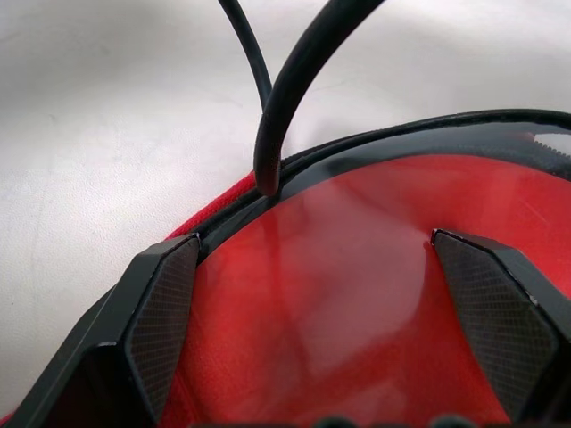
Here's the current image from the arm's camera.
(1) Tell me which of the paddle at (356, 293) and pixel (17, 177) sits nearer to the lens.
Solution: The paddle at (356, 293)
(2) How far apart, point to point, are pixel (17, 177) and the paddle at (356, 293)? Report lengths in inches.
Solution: ~4.7 inches
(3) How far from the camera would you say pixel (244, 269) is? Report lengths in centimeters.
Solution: ~9.6 centimeters
